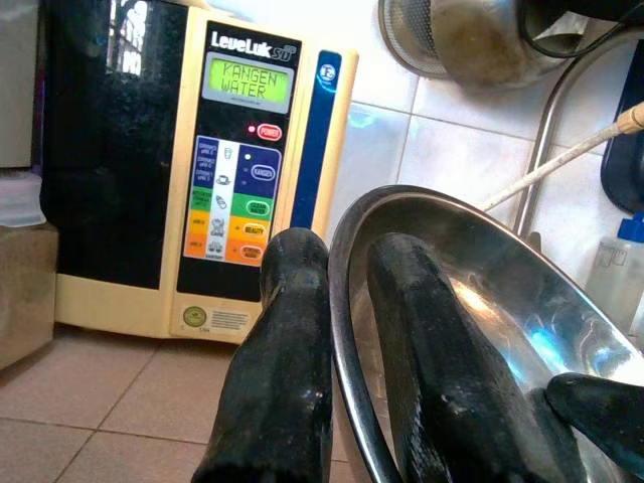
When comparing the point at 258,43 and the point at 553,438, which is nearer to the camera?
the point at 553,438

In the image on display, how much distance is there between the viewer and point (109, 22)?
296 millimetres

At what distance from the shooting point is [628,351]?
6.80 inches

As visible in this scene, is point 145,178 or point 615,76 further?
point 615,76

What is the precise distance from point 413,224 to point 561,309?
0.281 feet

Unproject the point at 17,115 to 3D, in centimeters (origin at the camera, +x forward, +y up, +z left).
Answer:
(27.8, 8.7, 21.4)

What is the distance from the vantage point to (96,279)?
325mm

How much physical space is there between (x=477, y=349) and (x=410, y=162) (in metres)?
0.469

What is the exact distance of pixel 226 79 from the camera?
1.025 feet

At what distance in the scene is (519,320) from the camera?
195mm

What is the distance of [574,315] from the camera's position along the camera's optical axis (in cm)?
18.7

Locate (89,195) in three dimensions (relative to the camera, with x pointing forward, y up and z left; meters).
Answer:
(0.315, 0.036, 0.186)

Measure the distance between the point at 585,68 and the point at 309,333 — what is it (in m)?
0.575

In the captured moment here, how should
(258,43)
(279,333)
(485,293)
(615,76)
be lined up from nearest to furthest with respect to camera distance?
(279,333) → (485,293) → (258,43) → (615,76)

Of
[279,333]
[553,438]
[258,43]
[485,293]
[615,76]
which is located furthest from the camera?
[615,76]

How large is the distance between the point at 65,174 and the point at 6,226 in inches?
2.91

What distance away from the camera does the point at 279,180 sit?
1.083 ft

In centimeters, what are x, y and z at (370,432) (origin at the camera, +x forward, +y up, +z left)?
(6.8, -3.2, -0.7)

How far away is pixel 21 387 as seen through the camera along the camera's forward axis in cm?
27.9

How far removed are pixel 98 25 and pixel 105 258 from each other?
17.5cm

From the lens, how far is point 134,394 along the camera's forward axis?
297 millimetres

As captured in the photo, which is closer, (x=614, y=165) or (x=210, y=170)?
(x=210, y=170)

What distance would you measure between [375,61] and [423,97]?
0.236 feet
